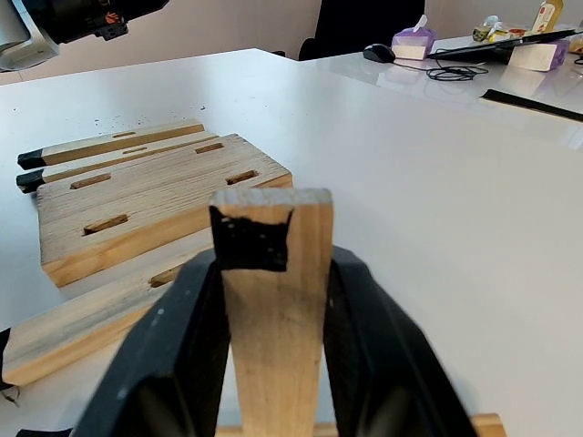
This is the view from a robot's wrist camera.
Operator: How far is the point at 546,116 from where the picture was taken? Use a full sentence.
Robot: Relative to the camera, the point at 546,116 sits at a depth of 0.464m.
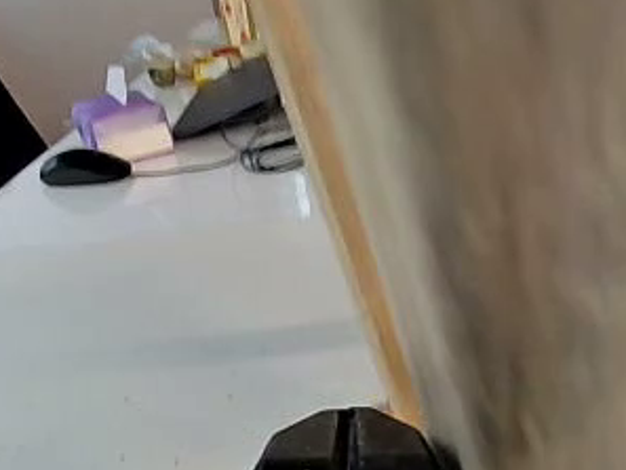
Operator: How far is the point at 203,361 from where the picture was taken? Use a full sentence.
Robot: Relative to the camera, the point at 203,361 sits at a depth of 0.407m.
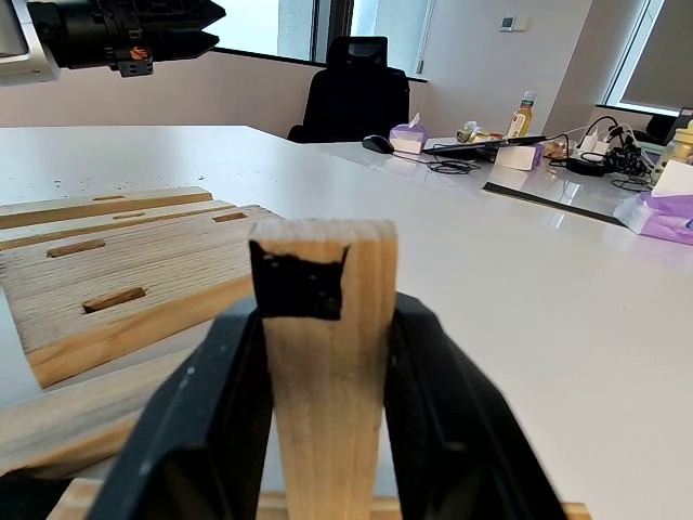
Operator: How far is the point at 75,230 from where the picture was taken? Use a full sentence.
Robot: Relative to the camera, the point at 75,230 sits at a depth of 0.276m.
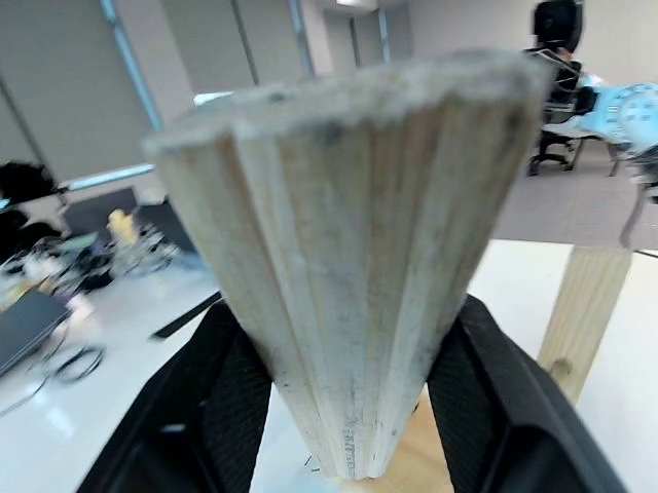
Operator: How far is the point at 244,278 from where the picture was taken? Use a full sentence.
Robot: Relative to the camera, the point at 244,278 sits at a depth of 0.058m.
